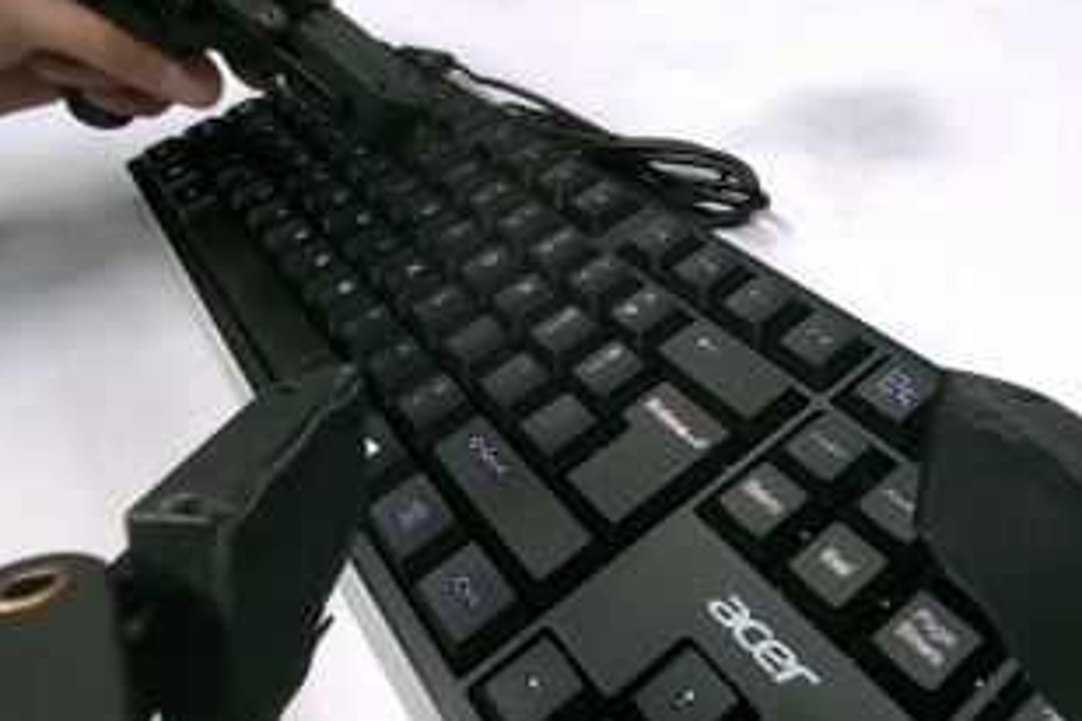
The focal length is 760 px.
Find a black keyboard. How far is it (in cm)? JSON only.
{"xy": [667, 600], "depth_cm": 14.7}
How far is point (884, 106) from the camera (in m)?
0.286
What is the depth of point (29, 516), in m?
0.214
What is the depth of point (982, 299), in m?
0.210
